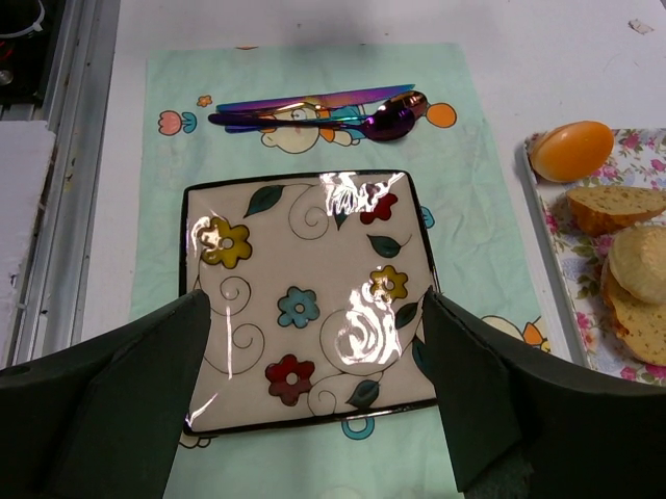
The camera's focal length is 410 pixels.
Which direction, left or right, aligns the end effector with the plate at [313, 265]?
Left
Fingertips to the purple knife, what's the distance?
~34.8 centimetres
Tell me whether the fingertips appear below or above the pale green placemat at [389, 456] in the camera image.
Above
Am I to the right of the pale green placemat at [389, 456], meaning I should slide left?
No
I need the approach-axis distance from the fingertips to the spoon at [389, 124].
~27.9 centimetres
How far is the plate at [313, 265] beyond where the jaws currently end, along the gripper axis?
~13.7 centimetres
